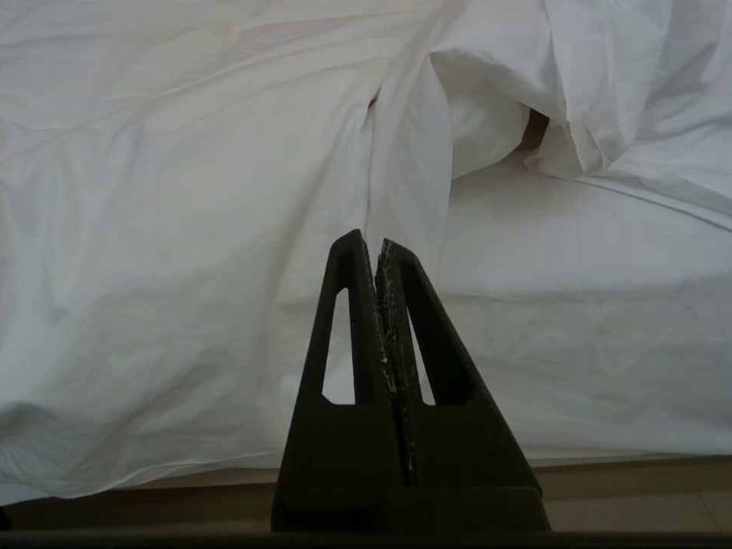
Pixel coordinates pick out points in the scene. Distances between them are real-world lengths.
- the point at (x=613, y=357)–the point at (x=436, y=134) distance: 0.17 m
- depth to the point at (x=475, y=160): 0.32 m
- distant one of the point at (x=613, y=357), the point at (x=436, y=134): The point at (x=613, y=357)
